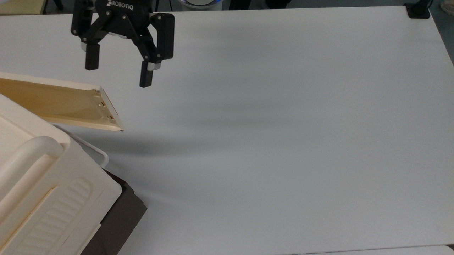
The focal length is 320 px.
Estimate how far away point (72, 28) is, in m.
0.448
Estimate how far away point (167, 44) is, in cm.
43.0
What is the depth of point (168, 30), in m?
0.421
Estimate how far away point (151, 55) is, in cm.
42.4
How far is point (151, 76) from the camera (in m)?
0.441
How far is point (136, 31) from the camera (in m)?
0.414
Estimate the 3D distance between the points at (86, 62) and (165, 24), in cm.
14.0
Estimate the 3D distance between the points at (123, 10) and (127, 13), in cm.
0.9
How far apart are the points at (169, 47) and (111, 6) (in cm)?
9.1
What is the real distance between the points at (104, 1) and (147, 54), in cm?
9.0
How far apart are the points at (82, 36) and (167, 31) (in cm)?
13.1
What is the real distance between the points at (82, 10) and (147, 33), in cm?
9.3
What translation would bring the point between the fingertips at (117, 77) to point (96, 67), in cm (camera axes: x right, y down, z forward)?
-3.7, -1.8, 1.4
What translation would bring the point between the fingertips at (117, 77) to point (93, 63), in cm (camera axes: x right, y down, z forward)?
-3.8, -2.1, 0.5
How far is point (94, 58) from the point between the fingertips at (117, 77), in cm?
4.6
